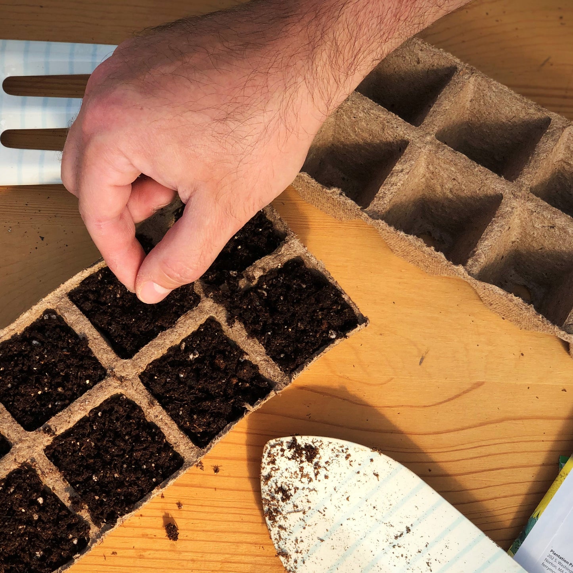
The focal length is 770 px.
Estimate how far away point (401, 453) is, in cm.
36.7
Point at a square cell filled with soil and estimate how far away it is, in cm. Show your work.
Position in the image: (114, 458)
Endpoints: (68, 480), (163, 435)
Size in pixels = √((163 - 68)² + (480 - 435)²) = 105 px
True size ≈ 4.5 cm
Depth = focal length · true size / size in pixels = 770 · 4.5 / 105 = 33.0 cm
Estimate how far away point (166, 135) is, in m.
0.282
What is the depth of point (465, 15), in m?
0.397
